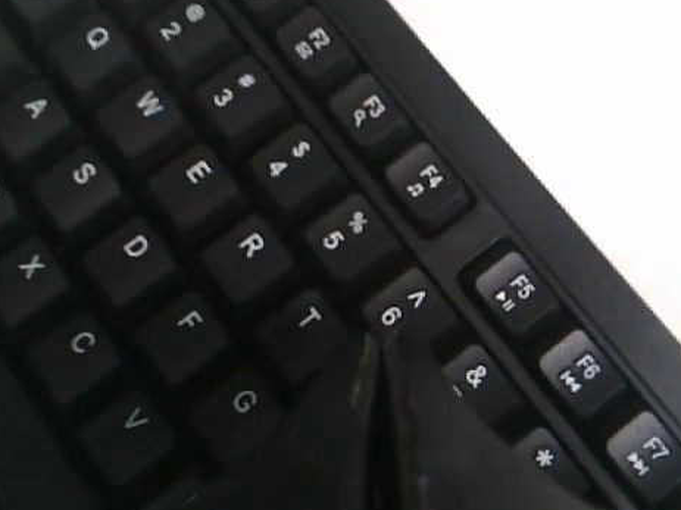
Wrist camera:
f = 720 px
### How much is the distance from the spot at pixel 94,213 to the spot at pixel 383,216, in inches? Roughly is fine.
2 inches

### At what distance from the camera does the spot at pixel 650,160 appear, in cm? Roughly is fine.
17 centimeters

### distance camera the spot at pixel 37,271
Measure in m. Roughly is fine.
0.15 meters

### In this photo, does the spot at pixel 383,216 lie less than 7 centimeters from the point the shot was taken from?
Nope

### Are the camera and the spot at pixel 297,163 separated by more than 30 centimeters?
Nope

